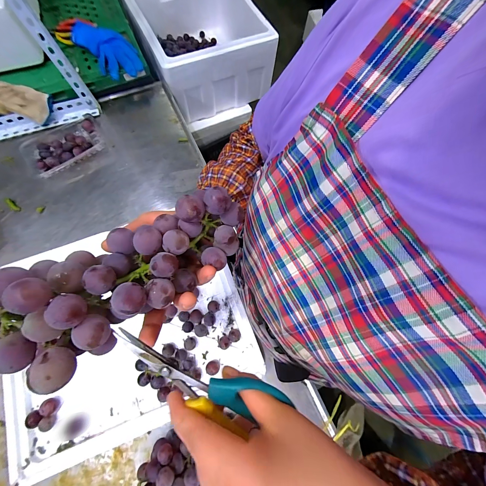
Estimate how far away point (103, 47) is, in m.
0.57
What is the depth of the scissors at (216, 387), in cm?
16.5
